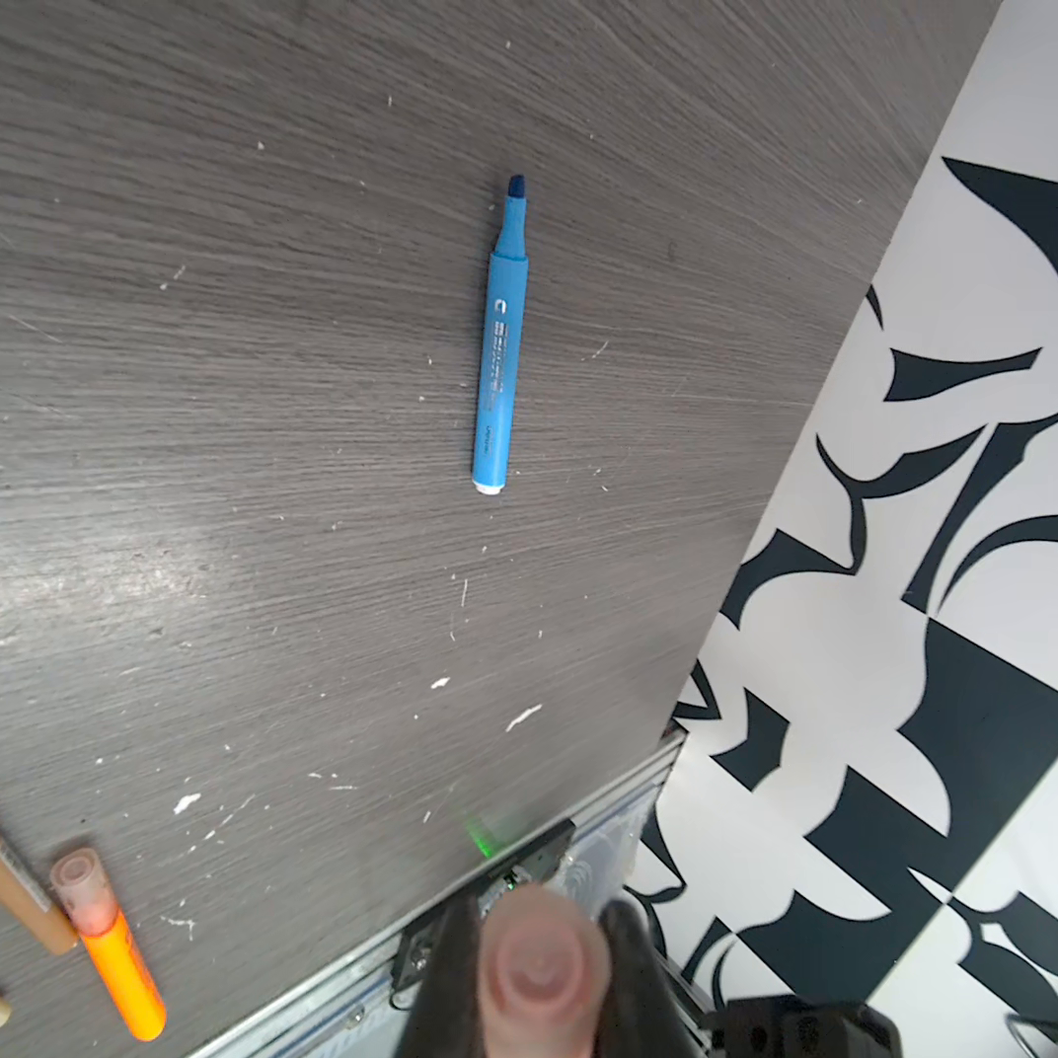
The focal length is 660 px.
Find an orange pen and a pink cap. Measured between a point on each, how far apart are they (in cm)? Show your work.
Orange pen: pixel (80, 877), depth ~ 25.4 cm
Pink cap: pixel (541, 944), depth ~ 7.4 cm
Offset across the image ~ 18.8 cm
Depth offset = 25.4 - 7.4 = 18.0 cm
Straight-line distance = sqrt(offset across the image**2 + depth offset**2) = sqrt(18.8**2 + 18.0**2) = 26.0 cm
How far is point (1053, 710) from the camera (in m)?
0.538
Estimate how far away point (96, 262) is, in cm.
16.9
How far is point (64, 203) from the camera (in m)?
0.159
